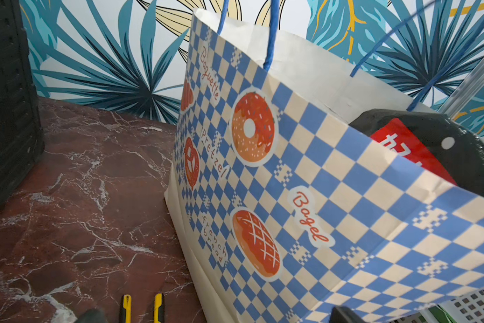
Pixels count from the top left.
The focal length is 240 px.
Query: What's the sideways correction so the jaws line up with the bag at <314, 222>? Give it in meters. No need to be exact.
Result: right by 0.06 meters
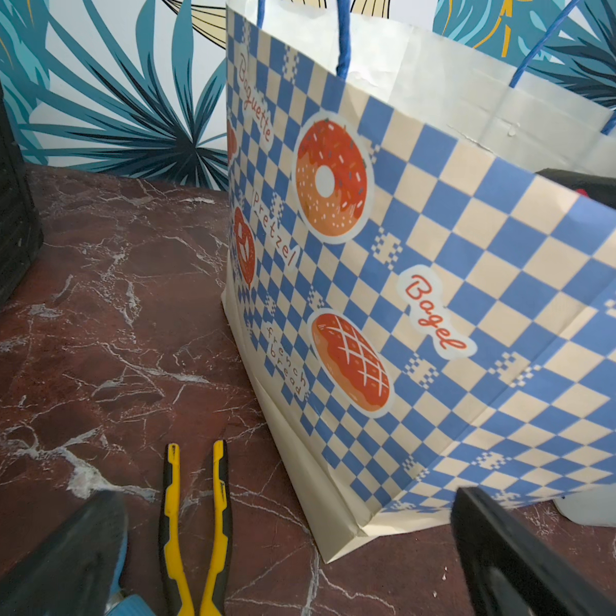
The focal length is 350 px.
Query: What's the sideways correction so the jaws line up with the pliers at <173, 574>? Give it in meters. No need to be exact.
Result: left by 0.08 meters
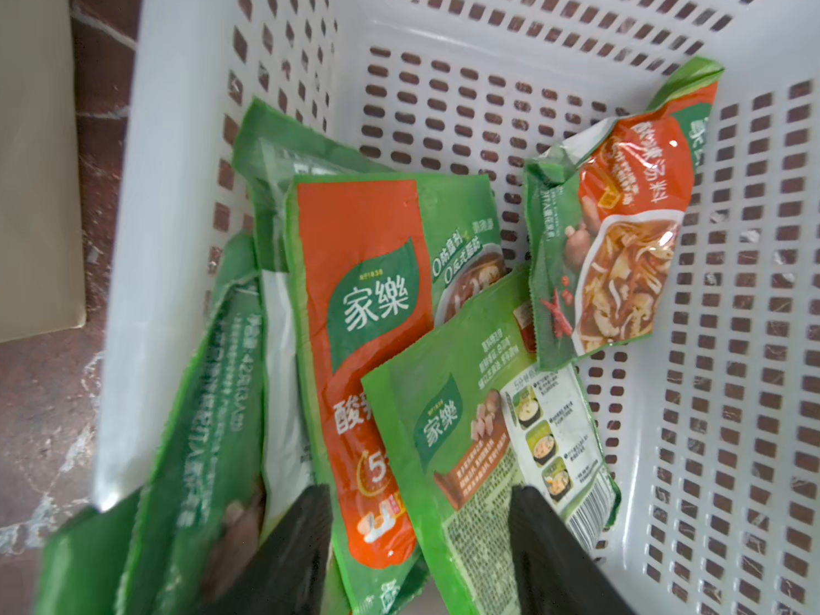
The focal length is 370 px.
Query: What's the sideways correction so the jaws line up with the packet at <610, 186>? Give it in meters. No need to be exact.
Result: right by 0.10 meters
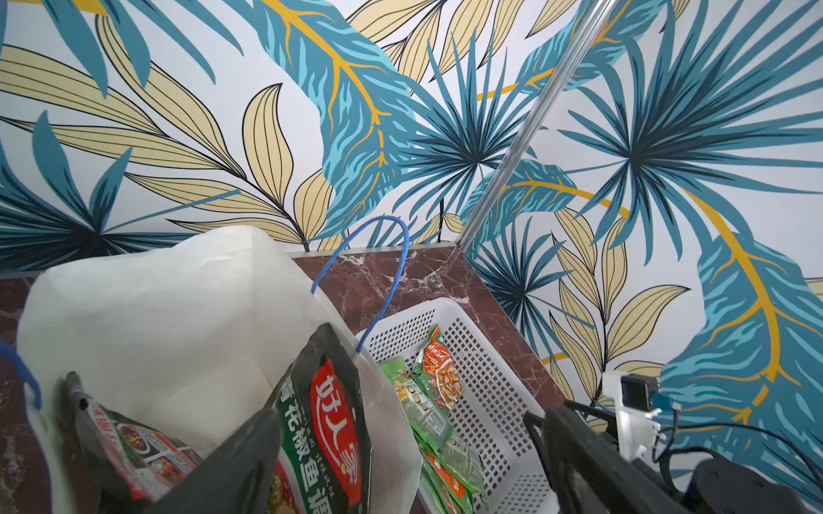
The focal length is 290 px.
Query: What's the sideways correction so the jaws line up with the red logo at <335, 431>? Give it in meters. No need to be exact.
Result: left by 0.07 meters
